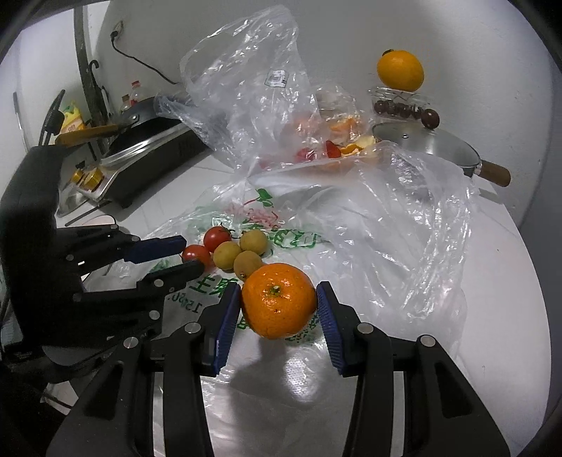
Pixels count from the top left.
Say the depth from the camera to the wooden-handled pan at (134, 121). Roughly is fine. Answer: approx. 39 cm
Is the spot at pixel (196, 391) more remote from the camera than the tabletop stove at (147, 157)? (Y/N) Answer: N
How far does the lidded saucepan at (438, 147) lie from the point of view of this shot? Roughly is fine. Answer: approx. 21 cm
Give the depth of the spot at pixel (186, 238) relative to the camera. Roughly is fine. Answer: approx. 23 cm
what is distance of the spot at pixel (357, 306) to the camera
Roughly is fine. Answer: approx. 14 cm
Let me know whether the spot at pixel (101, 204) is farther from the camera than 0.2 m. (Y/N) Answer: Y
